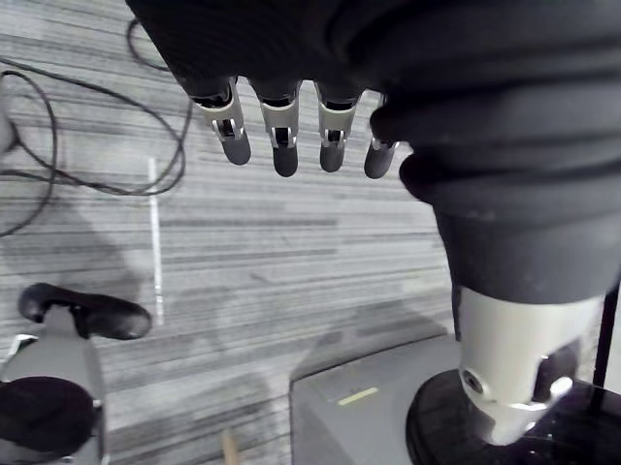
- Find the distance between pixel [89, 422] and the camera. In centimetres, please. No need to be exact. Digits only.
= 27
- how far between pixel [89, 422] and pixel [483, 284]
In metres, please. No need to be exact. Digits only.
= 0.36
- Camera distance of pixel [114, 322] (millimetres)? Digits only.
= 503
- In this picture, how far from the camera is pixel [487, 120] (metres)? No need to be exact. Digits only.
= 0.04
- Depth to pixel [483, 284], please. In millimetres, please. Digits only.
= 62
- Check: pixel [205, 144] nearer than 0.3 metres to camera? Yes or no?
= No.
